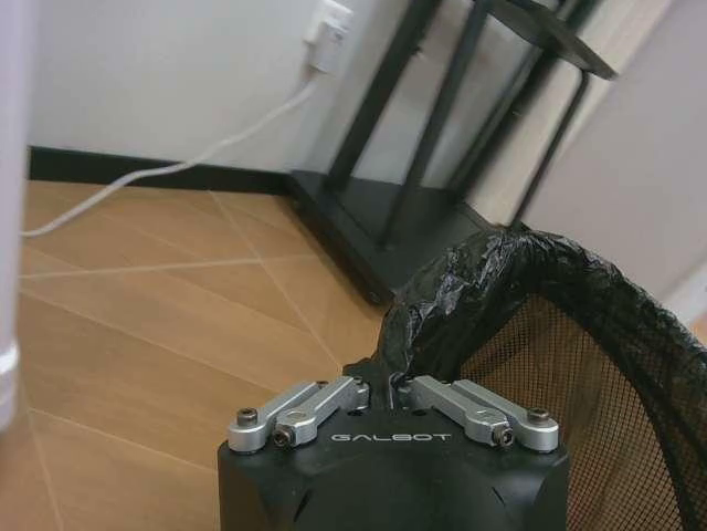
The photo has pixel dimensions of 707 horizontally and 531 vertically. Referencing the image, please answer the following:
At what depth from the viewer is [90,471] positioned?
43.2 centimetres

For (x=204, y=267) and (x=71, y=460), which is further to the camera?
(x=204, y=267)

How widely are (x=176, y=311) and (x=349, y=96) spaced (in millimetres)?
636

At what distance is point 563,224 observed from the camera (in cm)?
161.7

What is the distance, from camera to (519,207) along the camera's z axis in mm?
1216

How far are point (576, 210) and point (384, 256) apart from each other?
3.405 ft

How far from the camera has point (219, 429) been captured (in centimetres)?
52.9

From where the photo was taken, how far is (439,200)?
4.362 feet

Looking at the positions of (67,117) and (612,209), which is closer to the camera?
(67,117)

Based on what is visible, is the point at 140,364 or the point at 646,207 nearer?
the point at 140,364

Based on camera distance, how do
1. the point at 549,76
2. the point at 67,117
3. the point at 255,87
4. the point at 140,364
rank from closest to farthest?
1. the point at 140,364
2. the point at 67,117
3. the point at 255,87
4. the point at 549,76

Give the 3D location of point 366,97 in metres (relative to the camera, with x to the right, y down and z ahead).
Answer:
(0.026, -0.360, 0.907)

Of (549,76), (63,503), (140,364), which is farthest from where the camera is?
(549,76)

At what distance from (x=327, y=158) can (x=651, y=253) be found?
3.708 ft

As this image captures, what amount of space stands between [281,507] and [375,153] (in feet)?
3.74

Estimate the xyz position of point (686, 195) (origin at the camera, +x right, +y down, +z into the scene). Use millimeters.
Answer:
(1046, -238, 1356)

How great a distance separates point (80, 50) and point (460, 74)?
0.61m

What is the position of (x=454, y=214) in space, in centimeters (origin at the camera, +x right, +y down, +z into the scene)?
(30.0, -16.9, 129.9)

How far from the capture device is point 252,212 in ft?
3.15

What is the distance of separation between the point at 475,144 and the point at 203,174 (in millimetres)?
940

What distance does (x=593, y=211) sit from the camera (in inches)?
60.73

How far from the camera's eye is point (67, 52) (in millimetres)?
634

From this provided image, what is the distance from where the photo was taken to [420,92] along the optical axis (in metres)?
1.14
